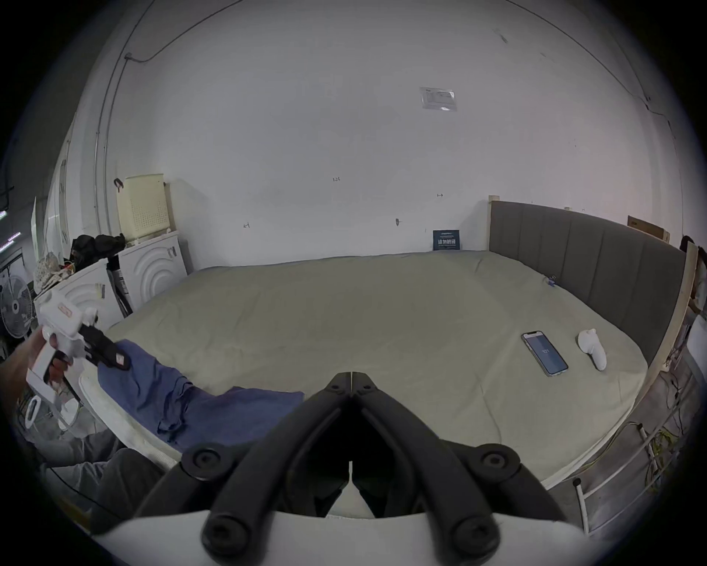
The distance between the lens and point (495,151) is 0.964 m.
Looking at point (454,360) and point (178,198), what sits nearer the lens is point (454,360).
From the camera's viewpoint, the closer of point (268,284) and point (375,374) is point (375,374).
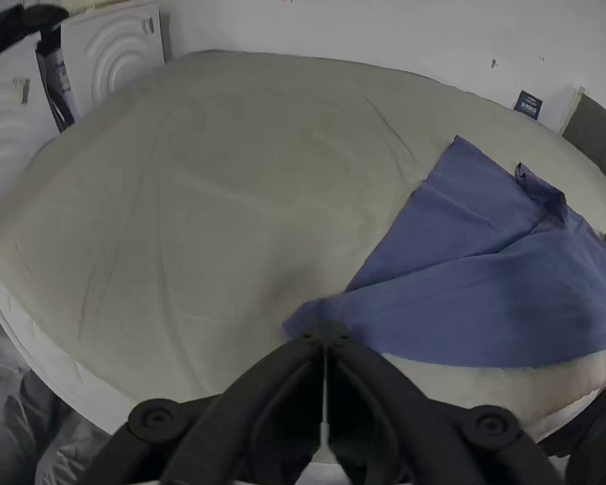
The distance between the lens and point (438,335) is 0.177 m.
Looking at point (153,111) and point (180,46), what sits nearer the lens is point (153,111).
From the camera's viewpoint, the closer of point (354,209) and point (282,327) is point (282,327).
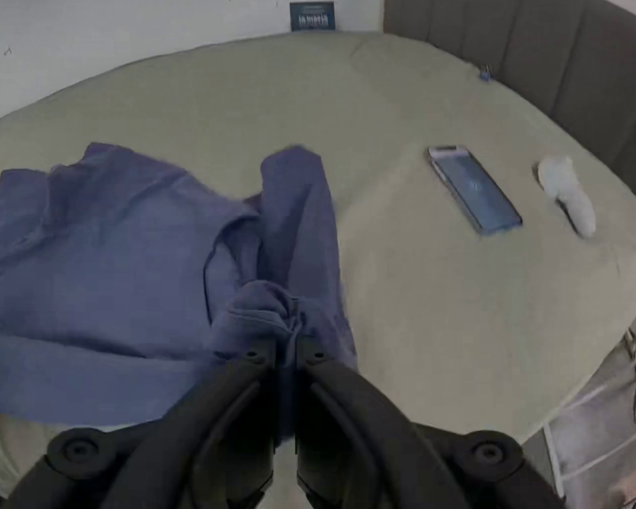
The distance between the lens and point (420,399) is 0.183 m.
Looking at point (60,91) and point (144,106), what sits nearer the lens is point (144,106).
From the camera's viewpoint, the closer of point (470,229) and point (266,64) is point (470,229).
